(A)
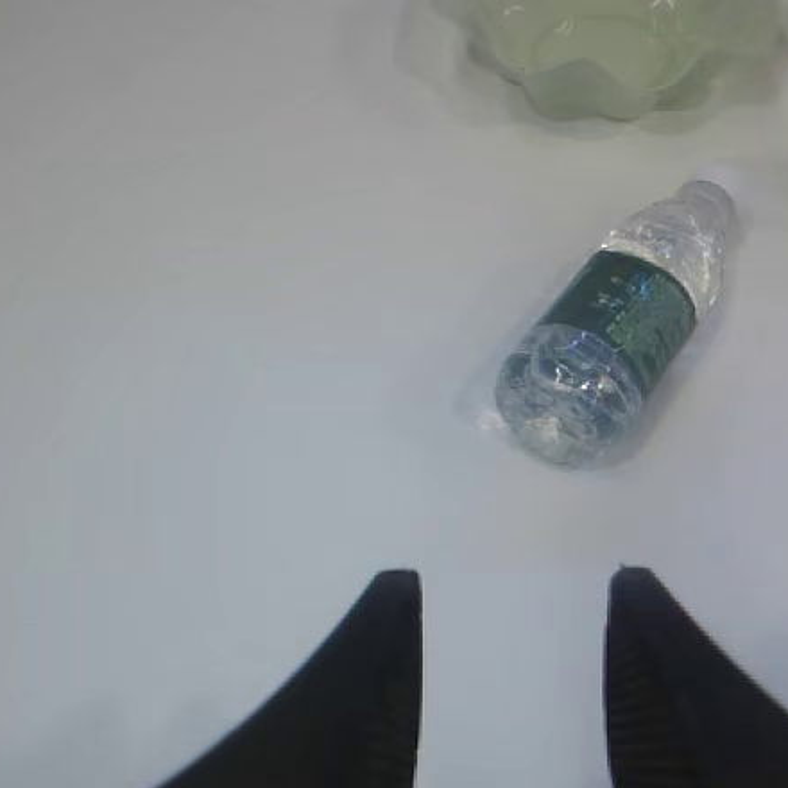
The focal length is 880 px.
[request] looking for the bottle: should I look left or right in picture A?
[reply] right
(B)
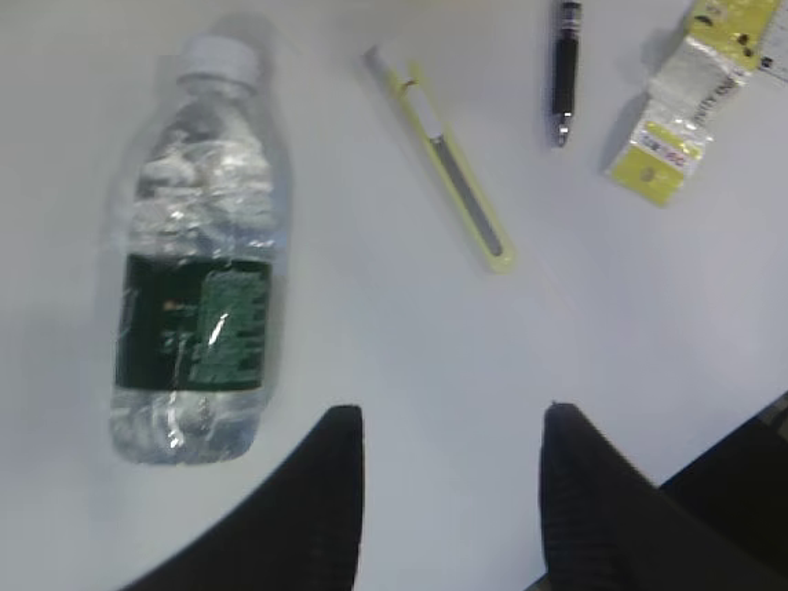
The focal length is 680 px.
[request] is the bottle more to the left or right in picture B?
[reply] left
